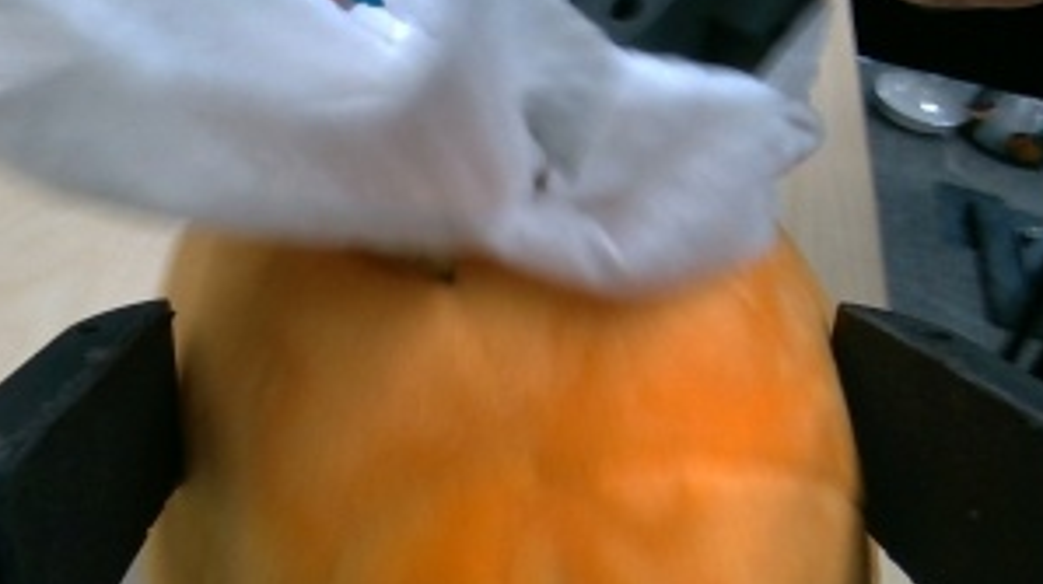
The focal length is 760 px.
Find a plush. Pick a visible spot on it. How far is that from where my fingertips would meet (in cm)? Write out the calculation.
Where the fingertips would meet: at (495, 337), depth ≈ 11.4 cm
Plush: at (516, 505), depth ≈ 6.6 cm
Ahead = object depth − fingertip depth = 6.6 − 11.4 = -4.8 cm
Right of the fingertips ≈ -0.2 cm
Down from the fingertips ≈ 1.1 cm
Distance = √(ahead² + right² + down²) = √((-4.8)² + (-0.2)² + 1.1²) = 4.9 cm
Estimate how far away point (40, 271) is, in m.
0.21
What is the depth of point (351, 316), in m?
0.07
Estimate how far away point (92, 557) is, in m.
0.07
